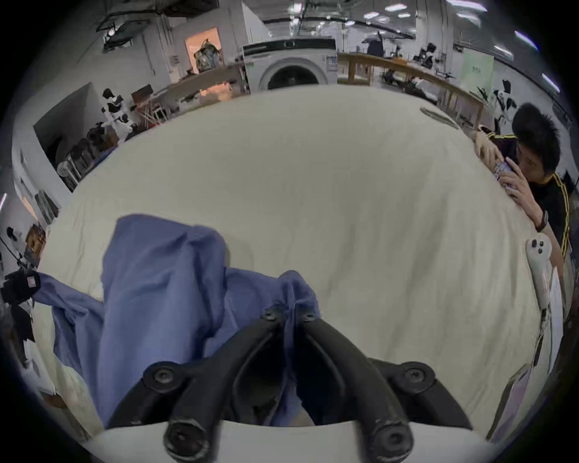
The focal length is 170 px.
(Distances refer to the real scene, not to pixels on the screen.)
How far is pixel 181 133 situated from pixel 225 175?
35.3cm

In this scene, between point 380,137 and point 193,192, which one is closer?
point 193,192

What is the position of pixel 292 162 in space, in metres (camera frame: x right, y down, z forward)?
(0.005, -0.094, 0.224)

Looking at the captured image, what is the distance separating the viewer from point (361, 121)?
0.293m

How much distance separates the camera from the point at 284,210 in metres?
0.178

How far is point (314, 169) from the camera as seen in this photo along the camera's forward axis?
0.209 metres

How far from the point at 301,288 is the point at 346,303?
0.047 m

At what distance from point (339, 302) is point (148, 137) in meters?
0.860

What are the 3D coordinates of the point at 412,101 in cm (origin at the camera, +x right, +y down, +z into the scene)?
(49.7, -52.5, 44.7)

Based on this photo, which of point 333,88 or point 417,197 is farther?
point 333,88

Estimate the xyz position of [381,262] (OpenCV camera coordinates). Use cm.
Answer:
(8.1, 2.7, 13.6)

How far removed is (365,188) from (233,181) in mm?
165

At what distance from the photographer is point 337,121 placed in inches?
11.67

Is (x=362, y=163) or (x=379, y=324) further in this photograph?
(x=362, y=163)

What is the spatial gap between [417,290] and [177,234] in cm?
21.3

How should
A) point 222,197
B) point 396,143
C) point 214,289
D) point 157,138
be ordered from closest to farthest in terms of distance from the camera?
point 214,289 < point 222,197 < point 396,143 < point 157,138

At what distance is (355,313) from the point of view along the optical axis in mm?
117

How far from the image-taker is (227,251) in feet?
0.463

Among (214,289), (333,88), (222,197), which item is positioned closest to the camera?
(214,289)

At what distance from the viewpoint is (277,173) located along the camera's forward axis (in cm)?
21.2

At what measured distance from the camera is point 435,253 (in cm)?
13.1

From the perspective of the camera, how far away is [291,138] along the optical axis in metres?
0.263

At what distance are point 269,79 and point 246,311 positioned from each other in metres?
1.296
